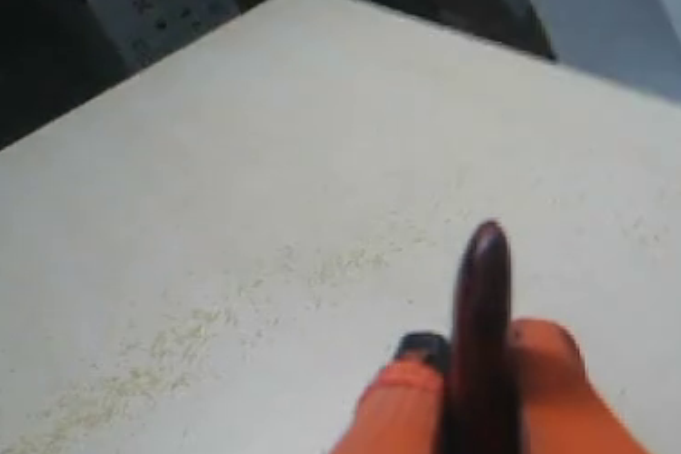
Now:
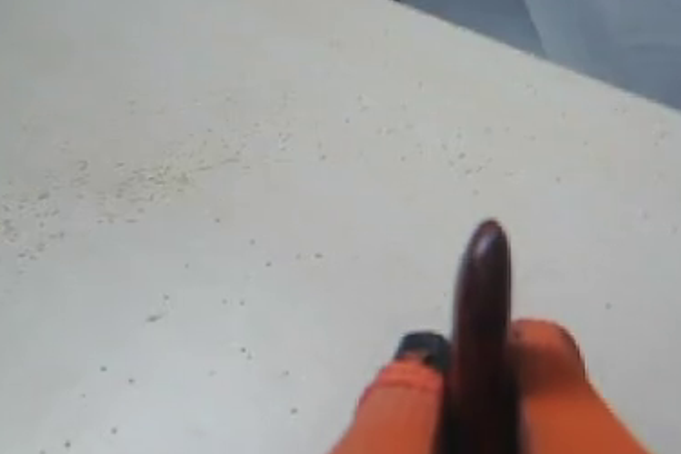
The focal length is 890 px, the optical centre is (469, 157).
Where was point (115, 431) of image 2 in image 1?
out of view
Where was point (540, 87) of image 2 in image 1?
out of view
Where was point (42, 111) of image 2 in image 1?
[246, 201]
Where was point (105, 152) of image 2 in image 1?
[305, 238]
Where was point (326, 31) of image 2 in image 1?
[493, 102]
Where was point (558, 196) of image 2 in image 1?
out of view
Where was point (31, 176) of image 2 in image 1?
[243, 265]
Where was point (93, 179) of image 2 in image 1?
[296, 265]
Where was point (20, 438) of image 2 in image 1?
out of view
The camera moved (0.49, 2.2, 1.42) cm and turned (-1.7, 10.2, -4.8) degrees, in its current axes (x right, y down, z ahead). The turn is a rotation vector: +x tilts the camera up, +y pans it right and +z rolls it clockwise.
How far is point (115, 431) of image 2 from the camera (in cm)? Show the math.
Match in image 1: out of view, so can't triangulate
Estimated depth ≈ 31.6 cm
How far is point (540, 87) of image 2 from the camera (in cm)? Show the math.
Match in image 1: out of view, so can't triangulate
Estimated depth ≈ 45.2 cm
